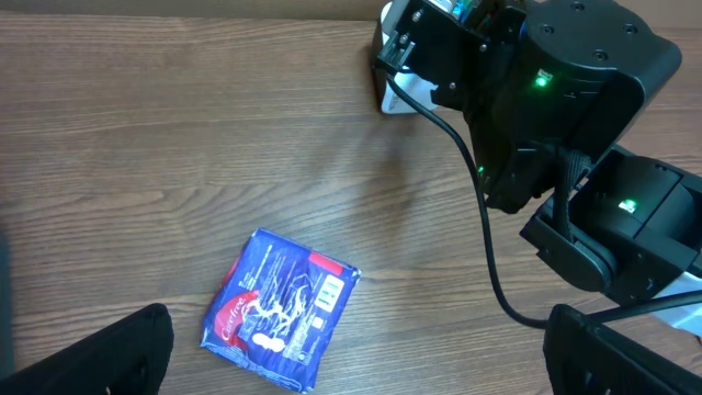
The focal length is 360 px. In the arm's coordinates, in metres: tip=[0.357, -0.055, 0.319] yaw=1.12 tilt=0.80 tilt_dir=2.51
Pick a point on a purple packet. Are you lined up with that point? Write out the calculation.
Purple packet: at (274, 314)
Spot straight below the gripper: (298, 320)
Error right in the image ≈ -0.024 m
Error up in the image ≈ 0.005 m
Image right, in the arm's axes = (cos(yaw), sin(yaw)) = (cos(1.12), sin(1.12)) = (0.436, 0.900)
Image up, in the arm's axes = (-sin(yaw), cos(yaw)) = (-0.900, 0.436)
Move = error right × image right + error up × image up = -0.024 × (0.436, 0.900) + 0.005 × (-0.900, 0.436) = (-0.015, -0.019) m
Target = tip + move = (0.357, -0.055) + (-0.015, -0.019) = (0.342, -0.074) m
Distance to move = √((-0.015)² + (-0.019)²) = 0.024 m
Lined up (within 0.02 m)? 0.024 ≥ 0.02, so no
